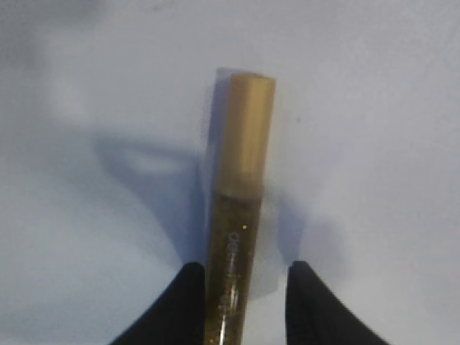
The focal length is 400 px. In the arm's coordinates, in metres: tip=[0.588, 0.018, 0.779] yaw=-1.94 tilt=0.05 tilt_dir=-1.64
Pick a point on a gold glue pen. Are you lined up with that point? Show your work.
Gold glue pen: pixel (237, 248)
Spot straight below the gripper: (247, 303)
Offset right in the picture ≈ -0.004 m
Offset up in the picture ≈ 0.018 m
Picture right, in the arm's axes = (cos(yaw), sin(yaw)) = (cos(-1.94), sin(-1.94)) = (-0.361, -0.933)
Picture up, in the arm's axes = (-sin(yaw), cos(yaw)) = (0.933, -0.361)
Move = offset right × picture right + offset up × picture up = -0.004 × (-0.361, -0.933) + 0.018 × (0.933, -0.361) = (0.018, -0.003) m
New position = tip + move = (0.588, 0.018) + (0.018, -0.003) = (0.606, 0.015) m
Distance to move = √(0.018² + (-0.003)²) = 0.018 m
Lined up (within 0.02 m)? 0.018 < 0.02, so yes
